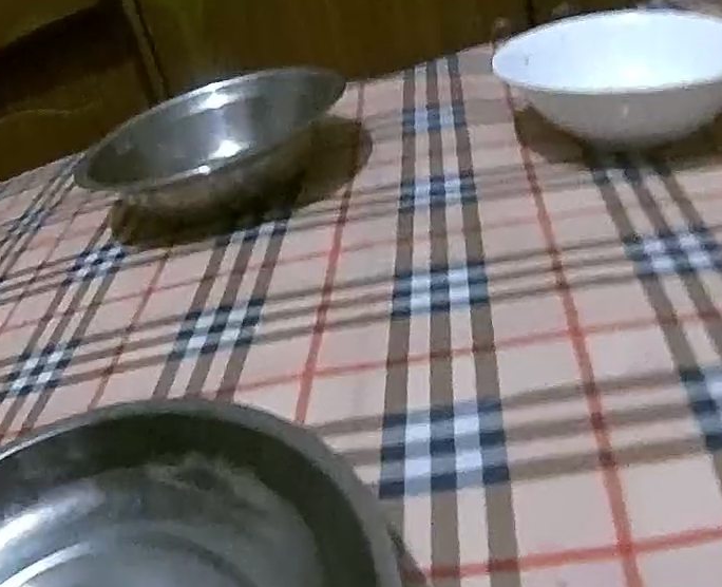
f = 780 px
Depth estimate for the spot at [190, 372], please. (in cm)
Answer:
32.1 centimetres
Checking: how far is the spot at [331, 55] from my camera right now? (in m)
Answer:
0.751 metres
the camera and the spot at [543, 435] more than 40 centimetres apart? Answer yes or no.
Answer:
No
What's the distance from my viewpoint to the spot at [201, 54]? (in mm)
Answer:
765 millimetres
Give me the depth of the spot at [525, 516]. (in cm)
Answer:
21.2 centimetres
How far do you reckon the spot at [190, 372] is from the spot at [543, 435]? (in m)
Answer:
0.153 metres
